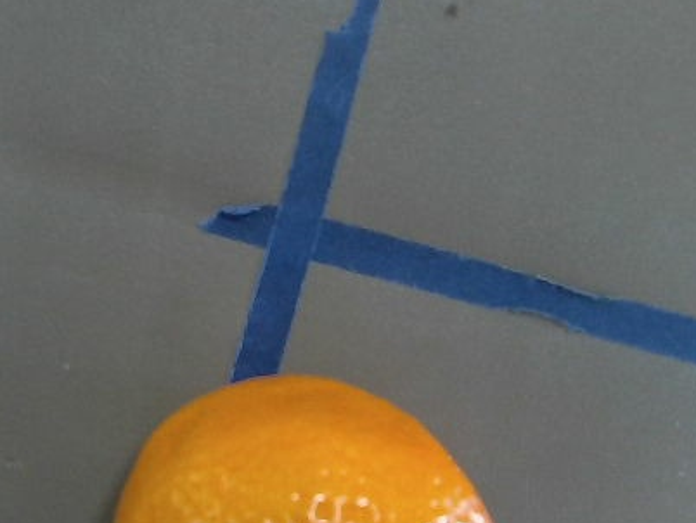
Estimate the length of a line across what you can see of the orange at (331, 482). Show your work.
True size ≈ 6.1 cm
Opposite edges: (128, 482), (470, 482)
Size in pixels = 470 − 128 = 342 px
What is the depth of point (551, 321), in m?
0.179
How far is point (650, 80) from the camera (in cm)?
18.2
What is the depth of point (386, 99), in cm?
18.0
